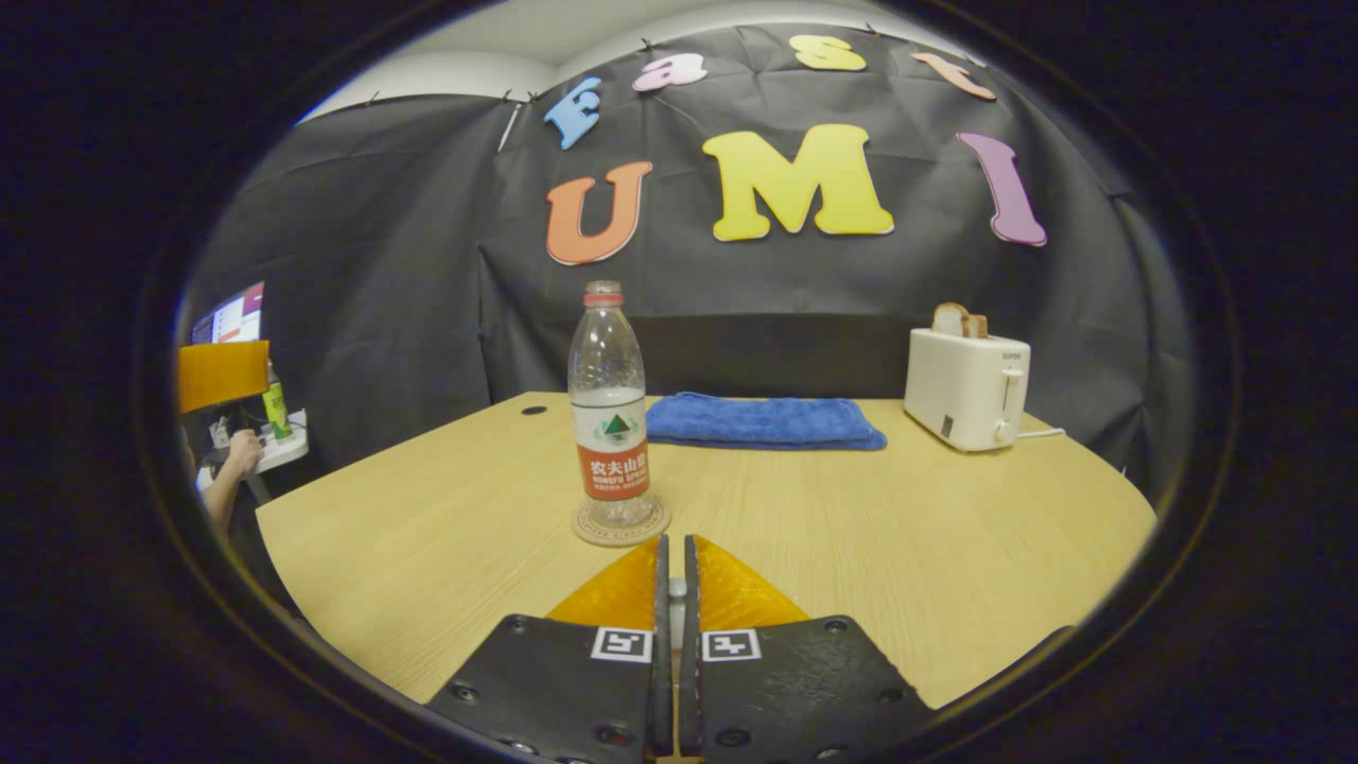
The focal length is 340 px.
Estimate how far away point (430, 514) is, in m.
0.277
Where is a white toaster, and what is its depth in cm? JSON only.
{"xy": [969, 369], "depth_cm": 31.7}
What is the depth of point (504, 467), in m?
0.413
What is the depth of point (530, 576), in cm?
20.6
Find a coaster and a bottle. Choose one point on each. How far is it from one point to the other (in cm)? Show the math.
Coaster: pixel (606, 537), depth ≈ 26.3 cm
Bottle: pixel (606, 375), depth ≈ 25.3 cm
Gap across the image ≈ 15.6 cm
Depth gap = 26.3 - 25.3 = 1.0 cm
Straight-line distance = sqrt(gap across the image^2 + depth gap^2) = sqrt(15.6^2 + 1.0^2) = 15.6 cm
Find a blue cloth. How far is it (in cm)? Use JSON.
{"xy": [691, 420], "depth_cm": 51.5}
